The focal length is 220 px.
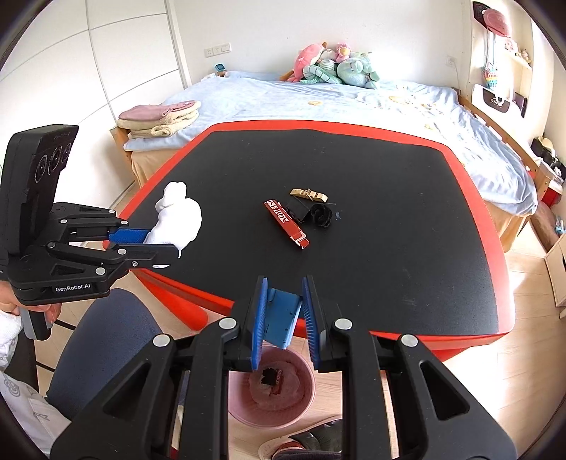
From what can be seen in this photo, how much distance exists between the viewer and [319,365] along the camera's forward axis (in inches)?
2.42

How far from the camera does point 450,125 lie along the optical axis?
2.374 feet

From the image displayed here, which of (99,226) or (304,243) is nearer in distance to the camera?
(99,226)

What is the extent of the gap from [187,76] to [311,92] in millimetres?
1368

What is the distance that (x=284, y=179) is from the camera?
37.8 centimetres

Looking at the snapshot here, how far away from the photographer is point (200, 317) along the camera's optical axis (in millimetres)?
639

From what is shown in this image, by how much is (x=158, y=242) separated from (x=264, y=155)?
13.34 inches

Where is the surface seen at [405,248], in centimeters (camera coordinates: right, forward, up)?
(16.3, 25.6, -2.6)

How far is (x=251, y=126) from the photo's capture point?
1.853ft

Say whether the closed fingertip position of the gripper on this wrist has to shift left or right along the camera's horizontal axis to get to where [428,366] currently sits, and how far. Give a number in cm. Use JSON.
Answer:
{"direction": "right", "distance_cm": 4.5}

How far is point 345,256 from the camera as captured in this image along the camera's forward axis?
0.262 m

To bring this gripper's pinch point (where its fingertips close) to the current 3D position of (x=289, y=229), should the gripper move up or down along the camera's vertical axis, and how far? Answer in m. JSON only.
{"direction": "up", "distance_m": 0.037}

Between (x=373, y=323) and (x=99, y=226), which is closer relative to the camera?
(x=99, y=226)

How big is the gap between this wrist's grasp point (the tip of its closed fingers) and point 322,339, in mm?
62

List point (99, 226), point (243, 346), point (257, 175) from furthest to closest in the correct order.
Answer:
point (257, 175) → point (99, 226) → point (243, 346)

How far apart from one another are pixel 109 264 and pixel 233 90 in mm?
1256

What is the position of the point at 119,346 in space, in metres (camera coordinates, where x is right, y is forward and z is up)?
(-0.221, 0.202, -0.159)

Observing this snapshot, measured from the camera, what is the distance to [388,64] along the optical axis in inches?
42.90

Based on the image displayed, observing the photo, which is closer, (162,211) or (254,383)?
(162,211)

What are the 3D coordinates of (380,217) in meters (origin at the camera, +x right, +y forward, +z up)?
(0.143, 0.297, 0.017)

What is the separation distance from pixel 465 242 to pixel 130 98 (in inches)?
75.97

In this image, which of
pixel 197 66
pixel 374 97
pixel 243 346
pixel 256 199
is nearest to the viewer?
pixel 243 346

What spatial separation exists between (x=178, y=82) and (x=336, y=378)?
92.23 inches

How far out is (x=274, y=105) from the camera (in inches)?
34.76

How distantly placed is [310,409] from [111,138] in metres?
1.818

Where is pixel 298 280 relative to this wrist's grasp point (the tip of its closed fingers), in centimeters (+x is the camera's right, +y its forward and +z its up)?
(1.7, 11.7, -2.3)

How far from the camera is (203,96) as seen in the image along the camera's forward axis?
0.957 metres
